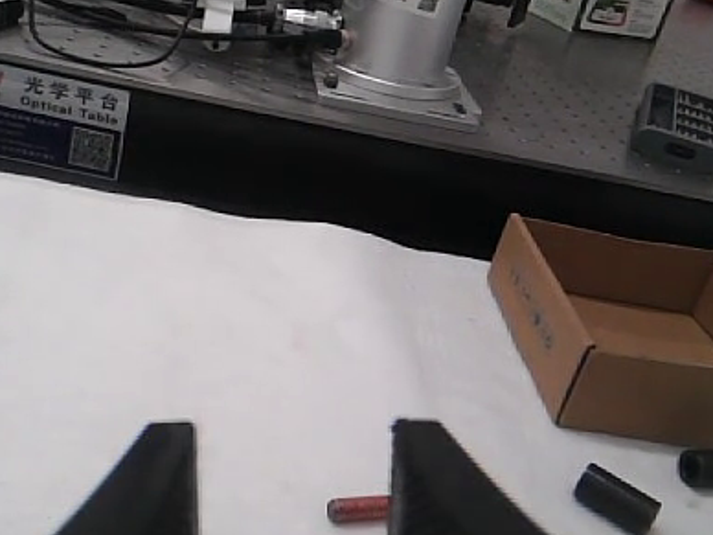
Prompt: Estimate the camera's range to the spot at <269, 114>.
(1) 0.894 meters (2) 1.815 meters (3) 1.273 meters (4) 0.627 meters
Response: (4) 0.627 meters

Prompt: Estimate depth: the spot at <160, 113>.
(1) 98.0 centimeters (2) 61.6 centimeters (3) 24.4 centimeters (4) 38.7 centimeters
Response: (2) 61.6 centimeters

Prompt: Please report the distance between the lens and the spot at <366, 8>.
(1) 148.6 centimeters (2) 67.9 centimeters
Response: (2) 67.9 centimeters

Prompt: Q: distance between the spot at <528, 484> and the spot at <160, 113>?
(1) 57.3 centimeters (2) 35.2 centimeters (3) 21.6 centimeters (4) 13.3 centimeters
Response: (2) 35.2 centimeters

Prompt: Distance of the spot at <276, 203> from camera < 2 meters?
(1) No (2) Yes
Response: (2) Yes

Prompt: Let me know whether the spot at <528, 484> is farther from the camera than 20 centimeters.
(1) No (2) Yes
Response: (2) Yes

